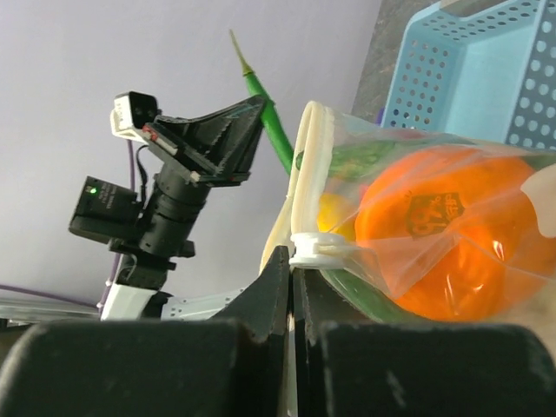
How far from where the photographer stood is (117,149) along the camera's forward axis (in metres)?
0.792

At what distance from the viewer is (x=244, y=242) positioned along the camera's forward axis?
0.914 metres

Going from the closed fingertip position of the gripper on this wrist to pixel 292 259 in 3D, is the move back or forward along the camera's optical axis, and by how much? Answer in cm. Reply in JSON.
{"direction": "back", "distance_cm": 2.4}

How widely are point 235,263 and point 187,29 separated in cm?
52.4

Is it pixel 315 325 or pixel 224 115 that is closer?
pixel 315 325

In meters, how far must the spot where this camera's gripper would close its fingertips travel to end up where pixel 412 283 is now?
0.052

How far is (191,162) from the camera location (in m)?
0.380

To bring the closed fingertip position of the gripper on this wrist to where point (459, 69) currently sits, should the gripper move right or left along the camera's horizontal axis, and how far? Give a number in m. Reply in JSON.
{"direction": "right", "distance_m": 0.230}

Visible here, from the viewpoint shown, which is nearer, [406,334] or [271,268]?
[406,334]

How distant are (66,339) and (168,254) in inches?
16.23

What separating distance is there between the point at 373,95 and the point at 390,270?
616 millimetres

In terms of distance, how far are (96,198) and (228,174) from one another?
5.42 inches

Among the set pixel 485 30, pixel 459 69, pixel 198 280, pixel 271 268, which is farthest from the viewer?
pixel 198 280

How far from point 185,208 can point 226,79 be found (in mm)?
471

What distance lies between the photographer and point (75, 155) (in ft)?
2.559

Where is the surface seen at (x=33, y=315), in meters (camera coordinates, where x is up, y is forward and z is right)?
(-0.232, 0.832, -0.528)

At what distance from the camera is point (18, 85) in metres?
0.726

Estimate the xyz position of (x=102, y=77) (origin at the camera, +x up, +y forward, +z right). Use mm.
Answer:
(255, 747, -341)

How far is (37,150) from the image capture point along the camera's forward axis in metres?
0.765

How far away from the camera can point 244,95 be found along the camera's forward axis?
808mm

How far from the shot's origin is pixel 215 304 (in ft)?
2.046

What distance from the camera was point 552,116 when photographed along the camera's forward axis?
302 millimetres

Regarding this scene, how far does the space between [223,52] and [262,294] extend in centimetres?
76.8

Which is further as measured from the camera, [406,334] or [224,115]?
[224,115]

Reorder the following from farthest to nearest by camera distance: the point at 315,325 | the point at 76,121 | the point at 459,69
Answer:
the point at 76,121, the point at 459,69, the point at 315,325

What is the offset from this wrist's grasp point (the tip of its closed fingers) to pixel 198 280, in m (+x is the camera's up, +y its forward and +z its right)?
(-0.156, 0.768, -0.196)

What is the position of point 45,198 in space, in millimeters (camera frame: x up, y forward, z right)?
(21, 795, -479)
